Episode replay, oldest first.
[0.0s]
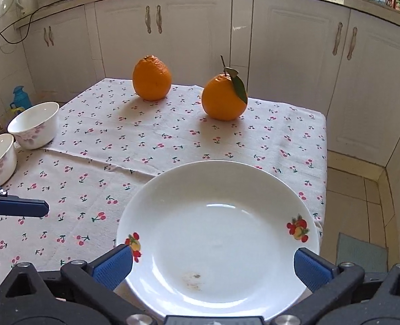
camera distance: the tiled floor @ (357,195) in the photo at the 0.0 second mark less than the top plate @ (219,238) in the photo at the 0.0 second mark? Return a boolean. false
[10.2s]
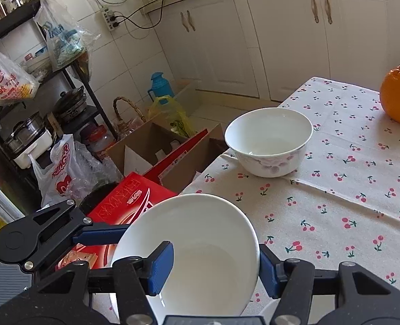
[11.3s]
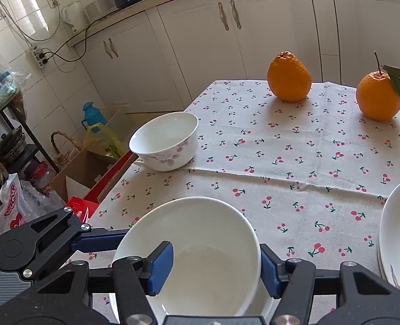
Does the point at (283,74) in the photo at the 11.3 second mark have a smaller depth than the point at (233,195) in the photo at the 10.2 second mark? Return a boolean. false
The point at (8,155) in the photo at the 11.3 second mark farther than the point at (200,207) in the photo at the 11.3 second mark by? roughly 0.979 m
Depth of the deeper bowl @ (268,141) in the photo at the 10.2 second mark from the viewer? roughly 0.353 m
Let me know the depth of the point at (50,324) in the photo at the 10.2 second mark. roughly 0.046 m
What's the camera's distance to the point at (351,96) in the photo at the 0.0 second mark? roughly 0.907 m
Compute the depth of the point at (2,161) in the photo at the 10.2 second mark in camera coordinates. roughly 1.033 m
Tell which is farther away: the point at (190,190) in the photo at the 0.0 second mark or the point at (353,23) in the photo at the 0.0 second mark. the point at (353,23) in the photo at the 0.0 second mark
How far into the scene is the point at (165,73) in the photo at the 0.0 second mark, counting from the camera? roughly 0.483 m
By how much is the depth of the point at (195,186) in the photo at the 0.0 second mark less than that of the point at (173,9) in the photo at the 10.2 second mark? 1.115 m
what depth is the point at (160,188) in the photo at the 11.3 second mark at roughly 0.366 m
